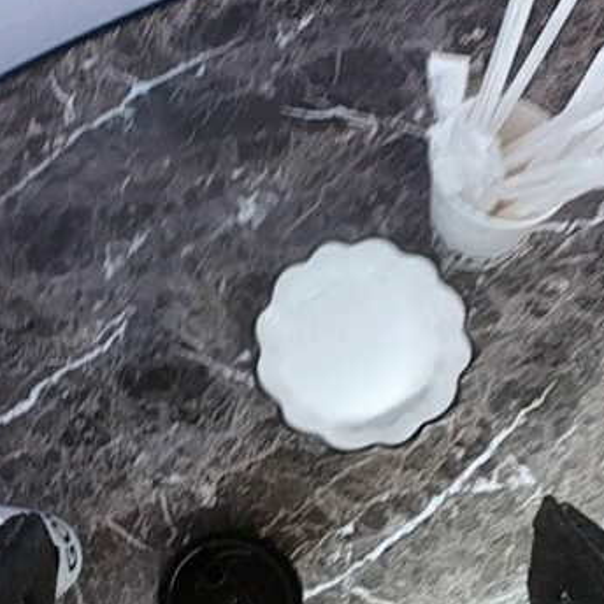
| gripper aim correction toward the black lid (inches; count right and down as positive) | (-1.4, 10.1) |
| remaining end effector advance to the black lid (inches) | 6.1 |
